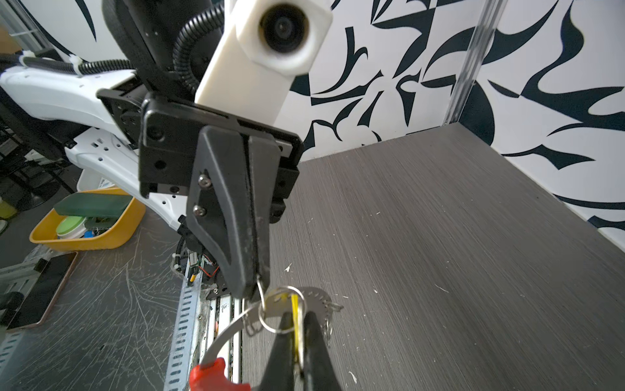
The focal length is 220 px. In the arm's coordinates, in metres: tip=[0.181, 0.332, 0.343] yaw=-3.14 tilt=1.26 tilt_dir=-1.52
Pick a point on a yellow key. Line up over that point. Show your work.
Yellow key: pixel (296, 310)
Going straight down, the gripper lands: below the picture
Gap right in the picture: about 0.001 m
Gap up in the picture: about 0.003 m
Picture right, in the arm's axes = (cos(yaw), sin(yaw)) = (cos(-3.14), sin(-3.14)) = (-1.000, -0.002)
Picture up, in the arm's axes = (-sin(yaw), cos(yaw)) = (0.002, -1.000)
Move = gap right * picture right + gap up * picture up = 0.001 * (-1.000, -0.002) + 0.003 * (0.002, -1.000) = (-0.001, -0.003) m
Target = tip + move = (0.181, 0.332) + (-0.001, -0.003) = (0.180, 0.329) m
Distance to move = sqrt((-0.001)^2 + (-0.003)^2) = 0.003 m
Lined up already (within 0.02 m)? 0.003 < 0.02, so yes
